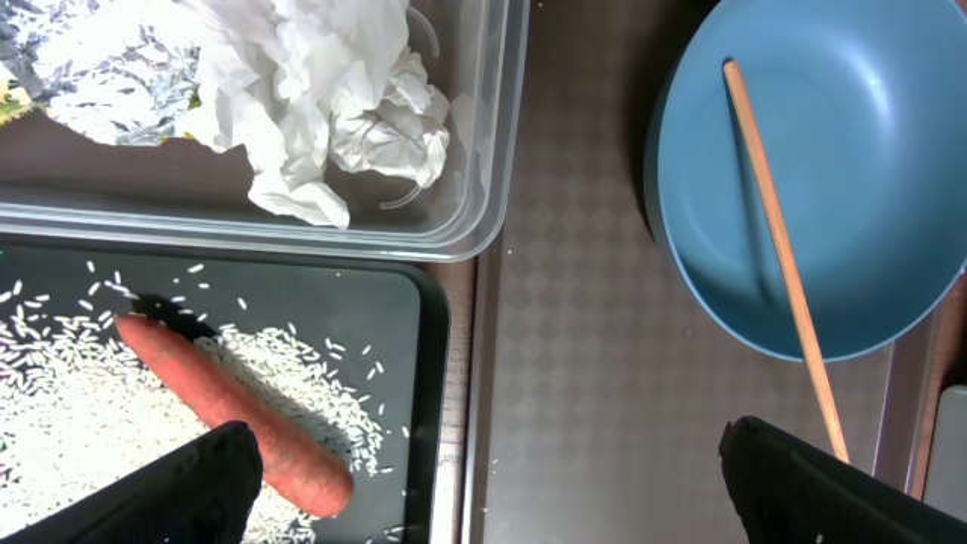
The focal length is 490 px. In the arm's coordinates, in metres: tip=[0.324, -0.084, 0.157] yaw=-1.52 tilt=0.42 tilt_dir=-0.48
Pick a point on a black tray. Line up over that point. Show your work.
Black tray: at (360, 302)
Where the gripper would land: (413, 307)
Offset right in the image ~ -0.027 m
Offset up in the image ~ 0.002 m
Image right, in the arm's axes = (cos(yaw), sin(yaw)) = (cos(-1.52), sin(-1.52)) = (0.051, -0.999)
Image up, in the arm's axes = (-sin(yaw), cos(yaw)) = (0.999, 0.051)
Move = offset right * image right + offset up * image up = -0.027 * (0.051, -0.999) + 0.002 * (0.999, 0.051) = (0.001, 0.027) m
Goal = tip + move = (0.324, -0.084) + (0.001, 0.027) = (0.325, -0.057) m
Distance to move = sqrt(0.001**2 + 0.027**2) = 0.027 m
Already lined up (within 0.02 m)? 0.027 >= 0.02, so no
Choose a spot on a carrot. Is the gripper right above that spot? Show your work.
Carrot: at (307, 475)
Where the gripper would land: (413, 307)
Offset right in the image ~ -0.052 m
Offset up in the image ~ -0.073 m
Image right, in the arm's axes = (cos(yaw), sin(yaw)) = (cos(-1.52), sin(-1.52)) = (0.051, -0.999)
Image up, in the arm's axes = (-sin(yaw), cos(yaw)) = (0.999, 0.051)
Move = offset right * image right + offset up * image up = -0.052 * (0.051, -0.999) + (-0.073) * (0.999, 0.051) = (-0.076, 0.048) m
Goal = tip + move = (0.324, -0.084) + (-0.076, 0.048) = (0.248, -0.036) m
Distance to move = sqrt((-0.076)**2 + 0.048**2) = 0.090 m
Lined up (within 0.02 m)? 0.090 >= 0.02, so no
